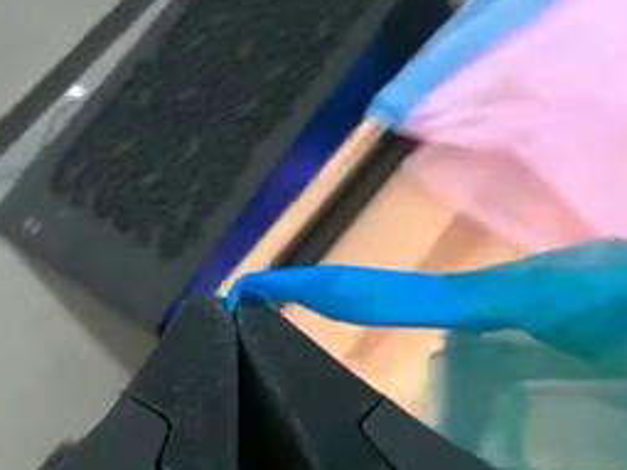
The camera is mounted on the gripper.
the surface at column 104, row 451 depth estimate - 63 millimetres
distance camera to the surface at column 377, row 239 - 564 millimetres
dist the surface at column 571, row 116 to the surface at column 377, row 239 - 146 millimetres
